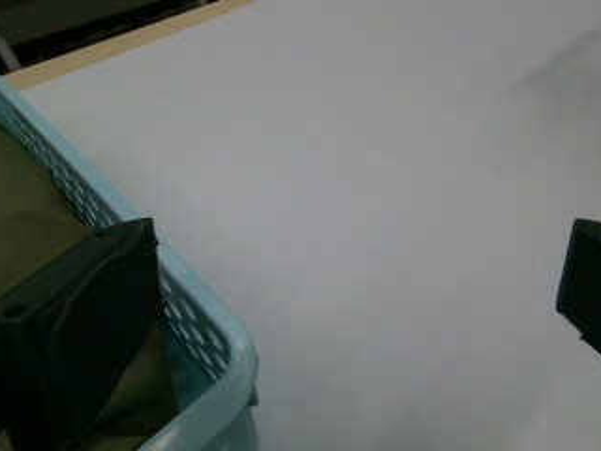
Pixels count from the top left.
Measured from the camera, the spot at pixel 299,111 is 325 millimeters away.
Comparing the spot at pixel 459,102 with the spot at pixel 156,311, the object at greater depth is the spot at pixel 459,102.
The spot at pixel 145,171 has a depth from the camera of 281 millimeters.
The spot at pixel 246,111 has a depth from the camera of 328 millimeters.
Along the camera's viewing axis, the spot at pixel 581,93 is 326 millimeters out.
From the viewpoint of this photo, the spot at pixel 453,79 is 350 millimeters away.
